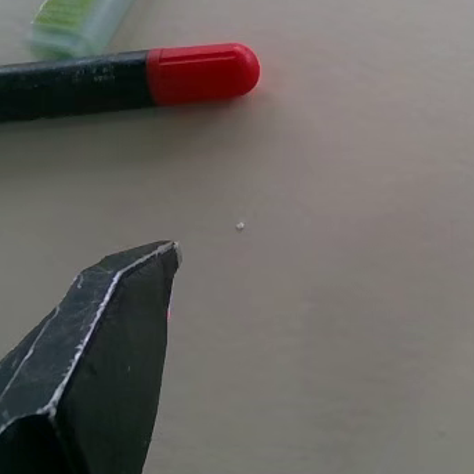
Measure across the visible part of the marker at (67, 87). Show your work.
Actual span ≈ 1.8 cm
Opposite edges: (64, 60), (70, 115)
Apparent span = √((70 - 64)² + (115 - 60)²) = 55 px
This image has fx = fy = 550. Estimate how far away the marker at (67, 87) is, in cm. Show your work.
Distance = focal length × actual span / apparent span = 550 × 1.8 / 55 = 18.0 cm
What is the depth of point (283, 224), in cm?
16.2
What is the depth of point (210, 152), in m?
0.18
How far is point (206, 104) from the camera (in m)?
0.19
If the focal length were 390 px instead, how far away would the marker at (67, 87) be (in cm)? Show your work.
Distance = focal length × actual span / apparent span = 390 × 1.8 / 55 = 12.8 cm
